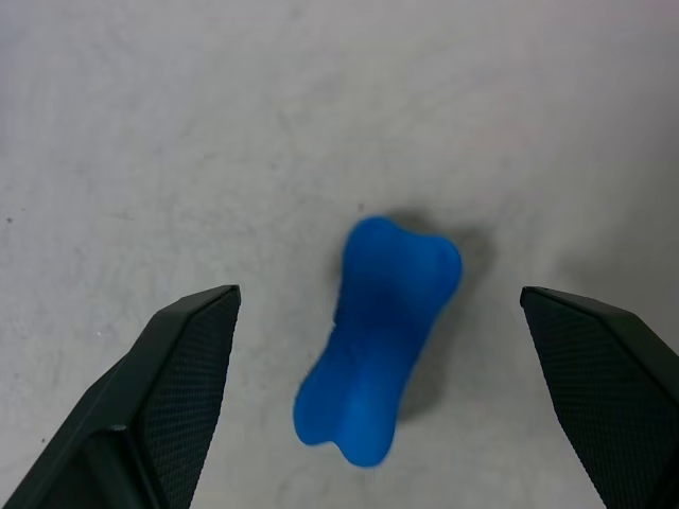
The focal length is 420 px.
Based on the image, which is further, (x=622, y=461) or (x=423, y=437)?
(x=423, y=437)

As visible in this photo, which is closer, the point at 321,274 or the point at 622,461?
the point at 622,461

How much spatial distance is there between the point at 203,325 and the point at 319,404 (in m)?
0.049

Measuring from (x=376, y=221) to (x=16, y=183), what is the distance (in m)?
0.124

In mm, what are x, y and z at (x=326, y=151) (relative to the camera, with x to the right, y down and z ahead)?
(-2, -32, 131)

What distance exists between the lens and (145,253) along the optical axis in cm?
14.2

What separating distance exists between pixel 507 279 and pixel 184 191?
0.105 m

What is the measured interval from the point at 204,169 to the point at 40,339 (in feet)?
0.288

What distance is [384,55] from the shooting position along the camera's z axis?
0.126 meters

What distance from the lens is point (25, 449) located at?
0.153 m

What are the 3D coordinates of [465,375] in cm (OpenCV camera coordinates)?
(3.8, 3.6, 12.2)

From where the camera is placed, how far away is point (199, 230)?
13.9cm

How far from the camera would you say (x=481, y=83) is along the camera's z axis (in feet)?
0.400

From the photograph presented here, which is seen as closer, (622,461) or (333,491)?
(622,461)

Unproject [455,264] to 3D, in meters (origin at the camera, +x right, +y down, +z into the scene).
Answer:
(0.033, 0.003, 0.112)

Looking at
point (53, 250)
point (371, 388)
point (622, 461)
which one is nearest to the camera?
point (622, 461)

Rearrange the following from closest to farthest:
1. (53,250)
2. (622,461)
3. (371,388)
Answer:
1. (622,461)
2. (371,388)
3. (53,250)

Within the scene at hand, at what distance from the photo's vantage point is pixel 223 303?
0.294 feet

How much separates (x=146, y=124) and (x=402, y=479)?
13.9 cm

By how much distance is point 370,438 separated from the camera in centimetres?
11.0

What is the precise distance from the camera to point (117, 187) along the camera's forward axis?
0.456 feet

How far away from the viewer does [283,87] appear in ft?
0.428
